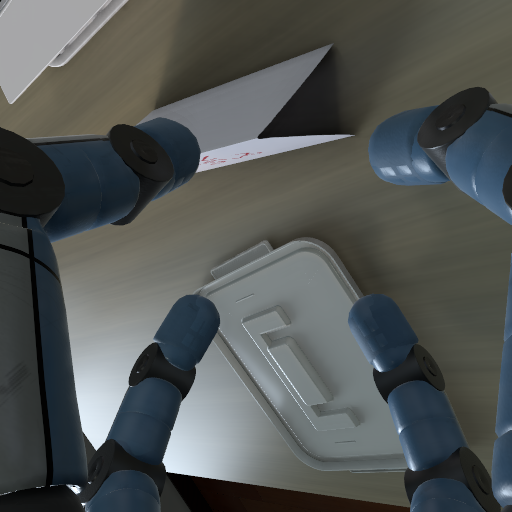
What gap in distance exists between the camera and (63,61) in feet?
1.398

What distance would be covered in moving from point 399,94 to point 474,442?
1.014ft

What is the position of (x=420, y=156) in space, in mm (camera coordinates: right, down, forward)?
(37, -22, 99)

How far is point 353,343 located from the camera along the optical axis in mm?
408

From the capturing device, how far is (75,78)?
43.3 cm

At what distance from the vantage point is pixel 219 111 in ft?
0.964

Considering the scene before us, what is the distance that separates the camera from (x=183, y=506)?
7.743 ft

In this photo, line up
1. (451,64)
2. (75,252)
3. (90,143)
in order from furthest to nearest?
(75,252) → (451,64) → (90,143)

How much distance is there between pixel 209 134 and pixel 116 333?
0.435m

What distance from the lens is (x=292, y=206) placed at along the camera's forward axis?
377mm

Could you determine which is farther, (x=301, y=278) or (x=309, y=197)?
(x=301, y=278)

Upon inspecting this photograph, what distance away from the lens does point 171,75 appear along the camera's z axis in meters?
0.377

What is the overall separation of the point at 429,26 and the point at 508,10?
42mm

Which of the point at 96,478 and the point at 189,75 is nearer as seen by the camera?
the point at 96,478

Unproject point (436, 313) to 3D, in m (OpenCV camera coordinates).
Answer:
(0.145, 0.046, 0.357)

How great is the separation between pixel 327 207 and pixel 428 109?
0.856 ft

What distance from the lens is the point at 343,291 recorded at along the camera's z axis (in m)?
0.386

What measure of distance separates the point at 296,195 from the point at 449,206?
118 mm

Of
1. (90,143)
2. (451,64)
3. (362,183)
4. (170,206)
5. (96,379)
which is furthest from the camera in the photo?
(96,379)

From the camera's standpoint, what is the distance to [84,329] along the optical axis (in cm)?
66.1

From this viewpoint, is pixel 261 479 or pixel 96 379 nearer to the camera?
pixel 261 479

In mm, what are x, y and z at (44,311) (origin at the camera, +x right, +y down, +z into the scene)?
(-27, 7, 56)

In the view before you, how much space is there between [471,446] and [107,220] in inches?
16.71
